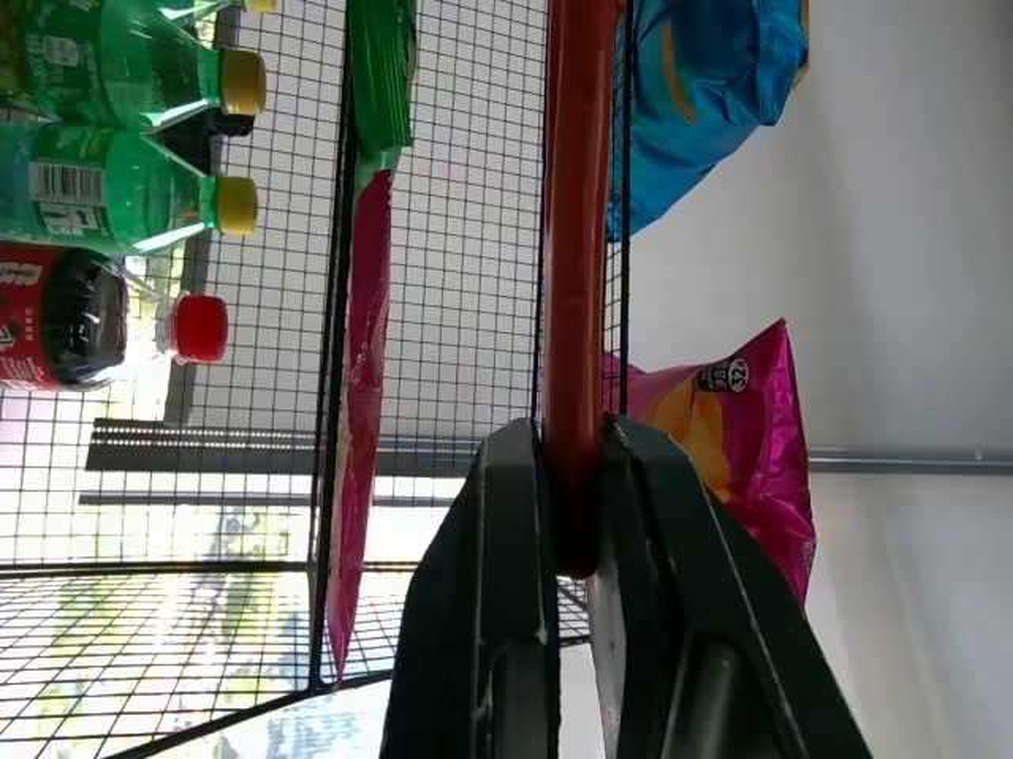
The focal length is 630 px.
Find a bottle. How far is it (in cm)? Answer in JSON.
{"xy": [106, 190], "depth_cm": 28.4}
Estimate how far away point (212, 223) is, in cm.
32.0
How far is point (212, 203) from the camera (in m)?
0.316
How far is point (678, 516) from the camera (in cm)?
7.1
